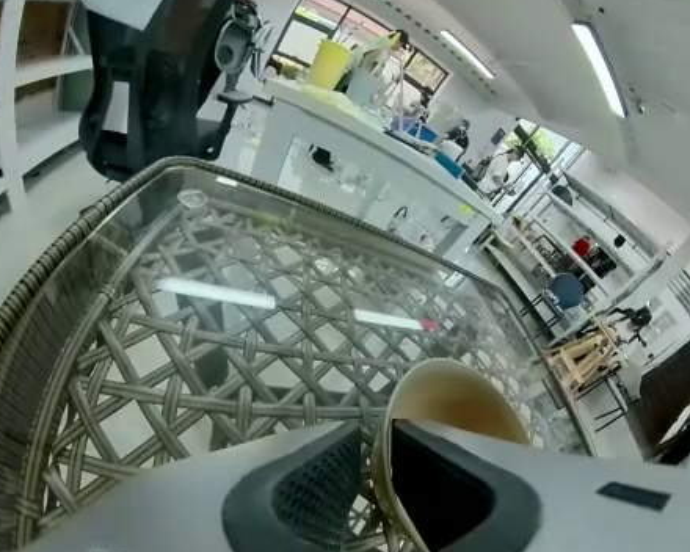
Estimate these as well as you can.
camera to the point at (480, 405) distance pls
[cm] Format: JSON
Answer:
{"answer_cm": 12.0}
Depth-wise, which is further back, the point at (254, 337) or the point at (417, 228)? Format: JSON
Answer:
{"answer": "point at (417, 228)"}
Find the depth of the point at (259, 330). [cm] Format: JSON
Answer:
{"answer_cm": 16.5}
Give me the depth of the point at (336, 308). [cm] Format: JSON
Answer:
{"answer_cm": 21.5}
